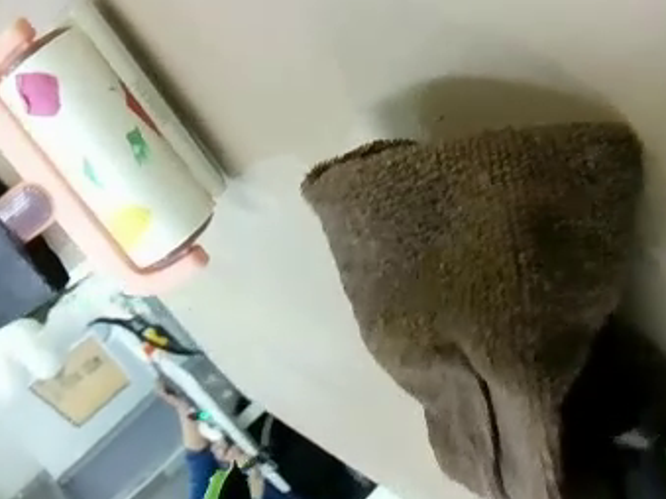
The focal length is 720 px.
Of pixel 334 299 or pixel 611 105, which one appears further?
pixel 334 299

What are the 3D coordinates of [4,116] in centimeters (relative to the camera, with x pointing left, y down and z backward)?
(13.5, -5.6, -27.3)

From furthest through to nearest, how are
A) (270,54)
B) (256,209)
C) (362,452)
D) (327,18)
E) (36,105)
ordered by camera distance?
(362,452)
(256,209)
(36,105)
(270,54)
(327,18)

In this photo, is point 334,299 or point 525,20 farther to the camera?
point 334,299

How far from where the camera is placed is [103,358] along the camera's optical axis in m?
2.962

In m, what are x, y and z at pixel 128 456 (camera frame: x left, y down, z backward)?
(1.681, 1.709, -5.582)

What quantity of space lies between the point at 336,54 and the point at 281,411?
596mm

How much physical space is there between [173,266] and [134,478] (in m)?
5.723

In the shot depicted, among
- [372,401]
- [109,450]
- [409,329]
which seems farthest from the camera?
[109,450]

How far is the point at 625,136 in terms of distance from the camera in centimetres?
13.1

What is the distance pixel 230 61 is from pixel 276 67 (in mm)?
27

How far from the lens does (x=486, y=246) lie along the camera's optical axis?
0.137m

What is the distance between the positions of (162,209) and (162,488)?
17.827 feet

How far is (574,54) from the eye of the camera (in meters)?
0.128

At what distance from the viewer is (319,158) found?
0.245 m

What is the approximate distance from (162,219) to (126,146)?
3.4 cm

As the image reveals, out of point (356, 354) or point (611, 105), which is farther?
point (356, 354)

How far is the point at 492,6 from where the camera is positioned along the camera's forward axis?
136 mm

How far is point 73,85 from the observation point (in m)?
0.272

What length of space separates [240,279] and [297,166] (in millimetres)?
199

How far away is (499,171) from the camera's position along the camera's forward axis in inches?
5.33

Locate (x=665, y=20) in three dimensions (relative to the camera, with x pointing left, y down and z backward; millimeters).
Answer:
(-56, -38, -107)

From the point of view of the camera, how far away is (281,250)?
13.70 inches
